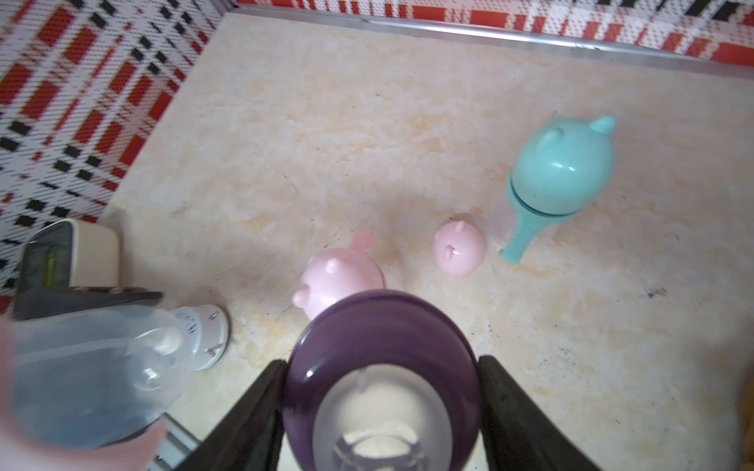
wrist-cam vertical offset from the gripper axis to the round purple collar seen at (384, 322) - 2.5 centimetres up.
